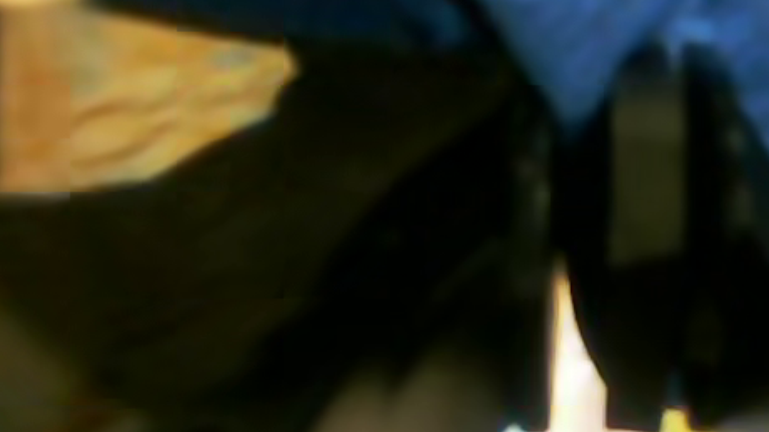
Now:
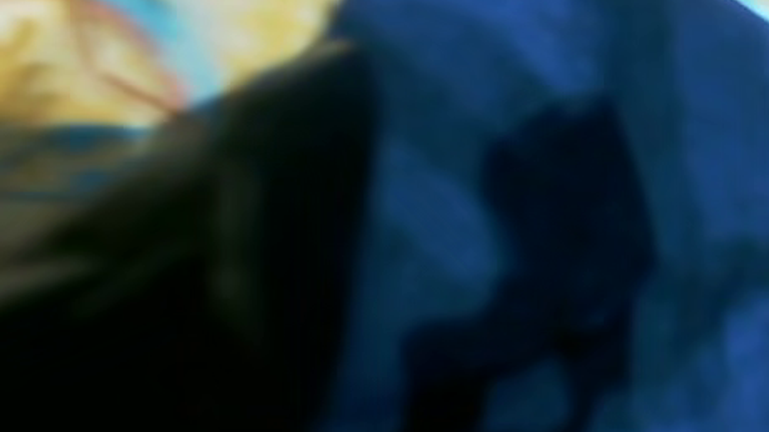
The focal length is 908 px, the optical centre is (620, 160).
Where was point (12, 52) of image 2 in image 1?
out of view
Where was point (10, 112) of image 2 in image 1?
out of view
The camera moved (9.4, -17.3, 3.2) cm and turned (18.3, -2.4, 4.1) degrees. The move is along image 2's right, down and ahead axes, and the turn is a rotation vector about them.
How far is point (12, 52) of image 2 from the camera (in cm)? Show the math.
Match in image 1: out of view, so can't triangulate
Depth ≈ 13.5 cm
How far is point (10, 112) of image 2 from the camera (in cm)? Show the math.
Match in image 1: out of view, so can't triangulate
Depth ≈ 13.4 cm
